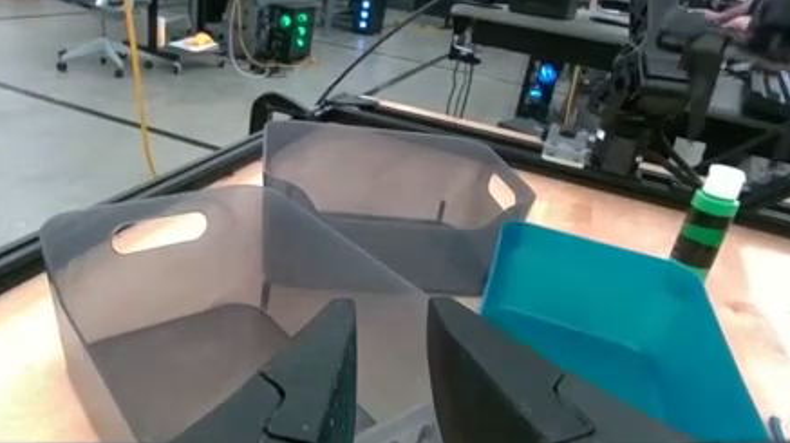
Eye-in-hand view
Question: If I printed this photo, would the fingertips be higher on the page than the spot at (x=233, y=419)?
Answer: Yes.

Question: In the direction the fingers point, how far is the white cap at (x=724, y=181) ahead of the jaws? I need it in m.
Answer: Roughly 0.288 m ahead of the tips.

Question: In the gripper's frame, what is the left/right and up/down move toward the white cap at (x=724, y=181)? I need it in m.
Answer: Go 0.257 m right and 0.059 m down.

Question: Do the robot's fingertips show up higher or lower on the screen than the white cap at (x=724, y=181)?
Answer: In the shot, the robot's fingertips appear lower than the white cap at (x=724, y=181).

